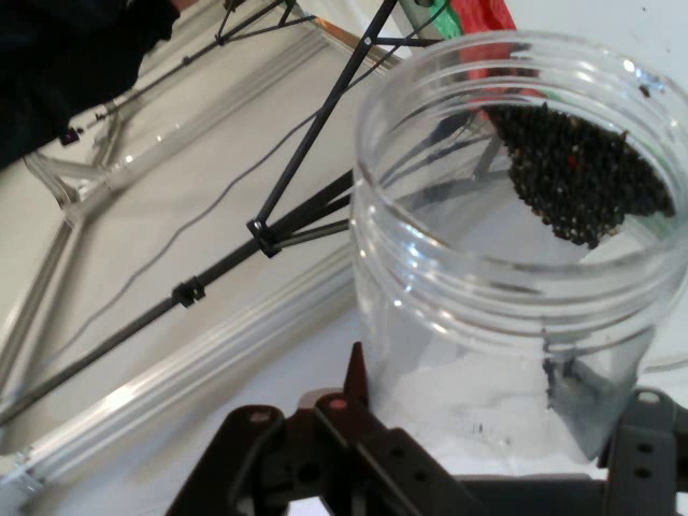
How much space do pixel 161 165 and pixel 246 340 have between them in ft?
6.216

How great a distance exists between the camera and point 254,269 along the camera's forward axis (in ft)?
5.001

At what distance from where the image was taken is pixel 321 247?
1276 mm

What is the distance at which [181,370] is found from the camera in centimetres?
116.1

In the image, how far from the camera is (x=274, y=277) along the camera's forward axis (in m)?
1.417

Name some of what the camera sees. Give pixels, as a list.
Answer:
- jar (516, 269)

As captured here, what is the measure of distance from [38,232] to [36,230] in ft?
0.198

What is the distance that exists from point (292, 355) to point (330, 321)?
0.290 feet

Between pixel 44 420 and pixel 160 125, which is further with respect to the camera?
pixel 160 125

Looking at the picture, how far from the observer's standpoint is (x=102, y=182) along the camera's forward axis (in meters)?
2.947

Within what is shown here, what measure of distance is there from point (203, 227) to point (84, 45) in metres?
1.246

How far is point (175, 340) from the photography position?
150.4 cm

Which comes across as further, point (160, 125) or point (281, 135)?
point (160, 125)

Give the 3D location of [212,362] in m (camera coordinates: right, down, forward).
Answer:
(-0.235, 0.186, 1.166)

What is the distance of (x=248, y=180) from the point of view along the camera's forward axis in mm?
2146

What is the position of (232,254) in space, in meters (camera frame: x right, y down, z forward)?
(-0.162, -0.007, 0.949)

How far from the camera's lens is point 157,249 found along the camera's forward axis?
6.823 ft

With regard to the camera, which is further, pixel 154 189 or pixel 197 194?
pixel 154 189
